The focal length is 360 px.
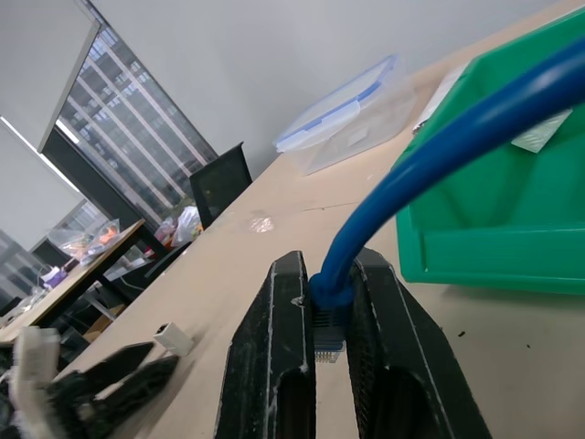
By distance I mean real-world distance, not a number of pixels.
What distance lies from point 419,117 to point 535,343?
32.1 cm

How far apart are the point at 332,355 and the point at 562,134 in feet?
0.75

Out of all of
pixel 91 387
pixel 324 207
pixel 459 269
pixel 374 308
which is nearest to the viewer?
pixel 374 308

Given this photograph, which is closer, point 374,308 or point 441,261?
point 374,308

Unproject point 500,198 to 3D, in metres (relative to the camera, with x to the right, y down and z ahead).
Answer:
(0.131, -0.012, 0.220)

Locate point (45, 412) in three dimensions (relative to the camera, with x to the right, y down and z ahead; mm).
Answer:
(-170, 135, 250)

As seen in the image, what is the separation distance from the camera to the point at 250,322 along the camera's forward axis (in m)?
0.07

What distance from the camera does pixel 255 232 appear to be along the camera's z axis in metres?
0.52

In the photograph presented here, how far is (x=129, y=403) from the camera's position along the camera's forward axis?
0.973ft

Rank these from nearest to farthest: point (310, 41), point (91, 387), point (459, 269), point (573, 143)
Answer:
point (459, 269) < point (573, 143) < point (91, 387) < point (310, 41)

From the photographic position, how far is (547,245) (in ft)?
0.42

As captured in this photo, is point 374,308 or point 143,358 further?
point 143,358

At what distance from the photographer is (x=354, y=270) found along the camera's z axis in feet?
0.26

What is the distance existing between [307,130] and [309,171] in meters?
0.10

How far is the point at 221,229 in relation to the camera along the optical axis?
0.66 metres

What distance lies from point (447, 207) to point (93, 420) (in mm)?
299

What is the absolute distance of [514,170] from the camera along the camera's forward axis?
0.743 ft

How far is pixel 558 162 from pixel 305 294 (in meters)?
0.21

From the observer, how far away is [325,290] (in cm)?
7.5

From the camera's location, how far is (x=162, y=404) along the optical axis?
29.9cm

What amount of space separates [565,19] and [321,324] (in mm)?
230

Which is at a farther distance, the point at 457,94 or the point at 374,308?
the point at 457,94

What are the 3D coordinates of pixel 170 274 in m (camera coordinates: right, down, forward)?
(-0.209, 0.100, 0.644)
